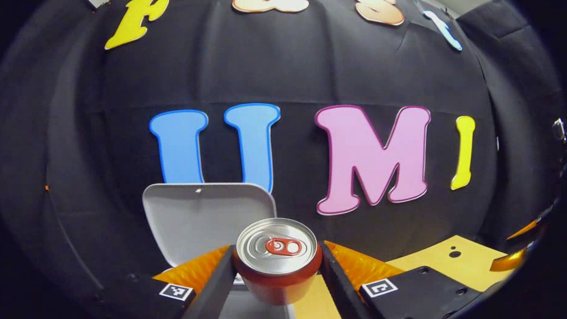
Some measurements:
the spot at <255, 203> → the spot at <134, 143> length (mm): 422
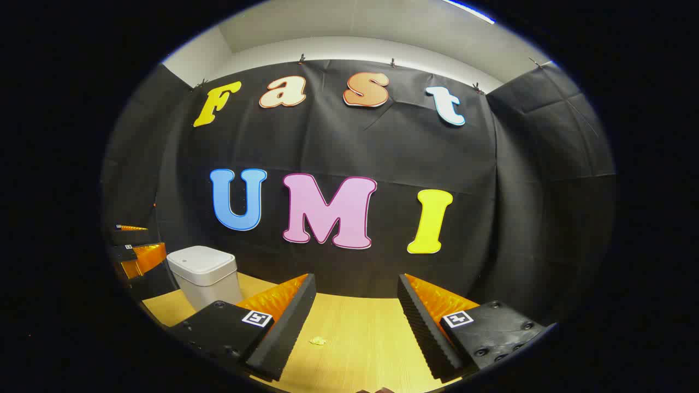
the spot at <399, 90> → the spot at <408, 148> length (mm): 338
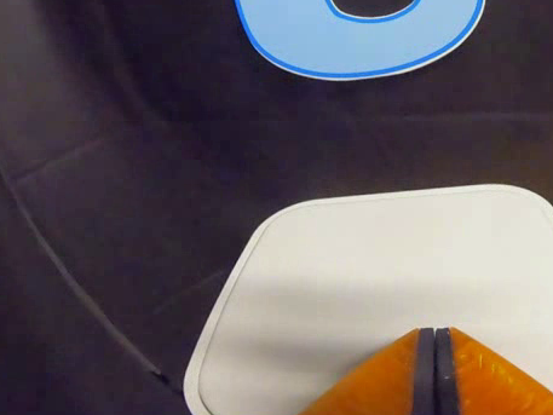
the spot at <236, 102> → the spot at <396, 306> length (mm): 400
